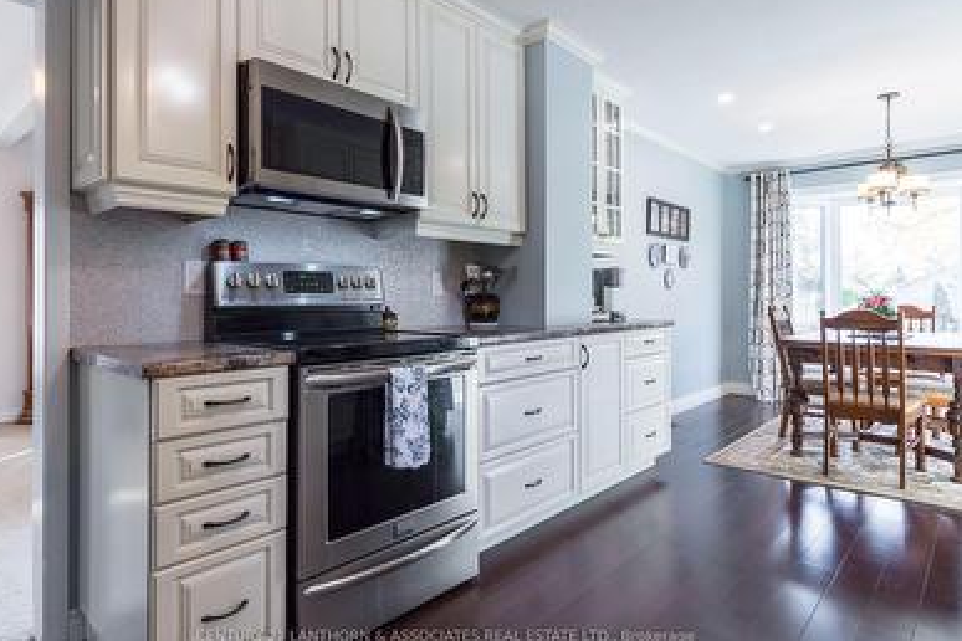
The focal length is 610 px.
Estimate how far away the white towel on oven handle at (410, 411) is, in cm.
204.9
